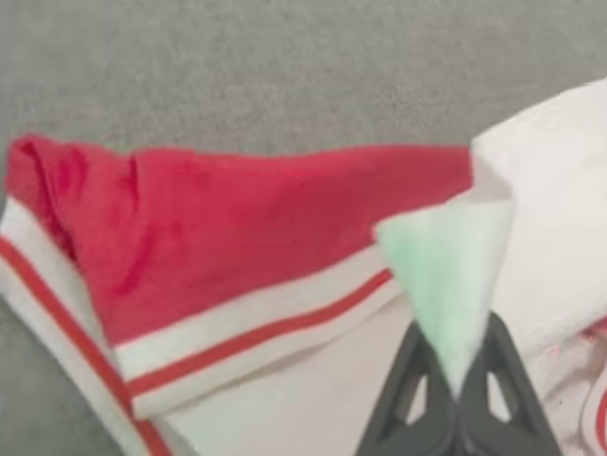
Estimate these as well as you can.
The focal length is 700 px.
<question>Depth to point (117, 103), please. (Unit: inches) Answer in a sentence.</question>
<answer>From where the picture was taken, point (117, 103) is about 8.7 in away.</answer>
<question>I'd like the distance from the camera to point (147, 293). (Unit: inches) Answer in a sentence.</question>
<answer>The estimated depth of point (147, 293) from the camera is 7.3 in.</answer>
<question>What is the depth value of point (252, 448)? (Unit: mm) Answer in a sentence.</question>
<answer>Point (252, 448) has a depth from the camera of 175 mm.</answer>
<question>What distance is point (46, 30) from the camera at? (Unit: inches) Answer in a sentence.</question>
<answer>Relative to the camera, point (46, 30) sits at a depth of 9.1 in.</answer>
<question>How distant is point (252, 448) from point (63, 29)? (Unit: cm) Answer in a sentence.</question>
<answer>distance from point (63, 29) to point (252, 448) is roughly 14.1 cm</answer>
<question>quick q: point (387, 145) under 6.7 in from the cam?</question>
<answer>no</answer>
